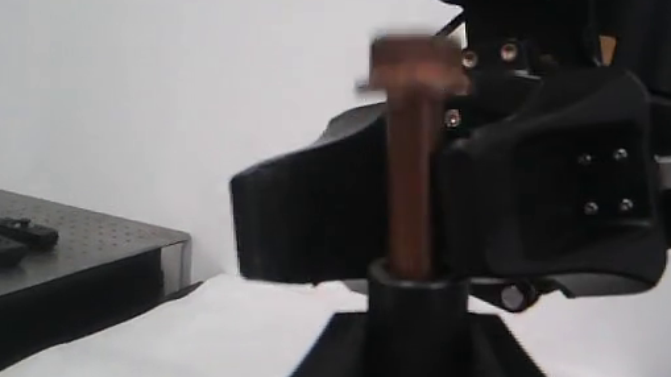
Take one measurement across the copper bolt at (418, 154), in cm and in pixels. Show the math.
Actual size ≈ 3.8 cm
Opposite edges: (418, 34), (418, 280)
Size in the image = 280 - 34 = 246 px
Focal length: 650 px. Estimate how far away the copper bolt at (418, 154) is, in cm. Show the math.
Distance = focal length · actual size / size in the image = 650 · 3.8 / 246 = 10.0 cm
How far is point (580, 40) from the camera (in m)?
0.190
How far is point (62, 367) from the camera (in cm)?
62.9
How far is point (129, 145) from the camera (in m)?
0.894
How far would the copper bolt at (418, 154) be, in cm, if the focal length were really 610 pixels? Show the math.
Distance = focal length · actual size / size in the image = 610 · 3.8 / 246 = 9.4 cm
